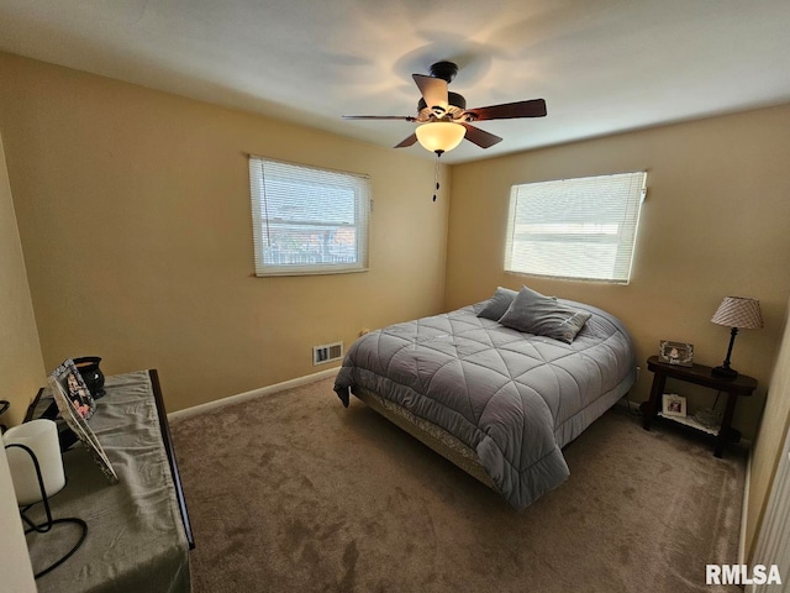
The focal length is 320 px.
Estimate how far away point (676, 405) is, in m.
2.537
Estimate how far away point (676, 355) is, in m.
2.545
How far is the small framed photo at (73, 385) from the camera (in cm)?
137.0
